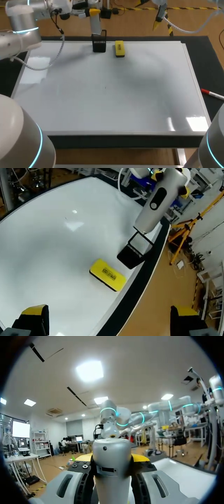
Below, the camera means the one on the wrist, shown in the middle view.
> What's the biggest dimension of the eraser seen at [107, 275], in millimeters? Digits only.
113
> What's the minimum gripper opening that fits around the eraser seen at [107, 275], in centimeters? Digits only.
5.3
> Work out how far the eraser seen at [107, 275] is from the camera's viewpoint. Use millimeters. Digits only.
317
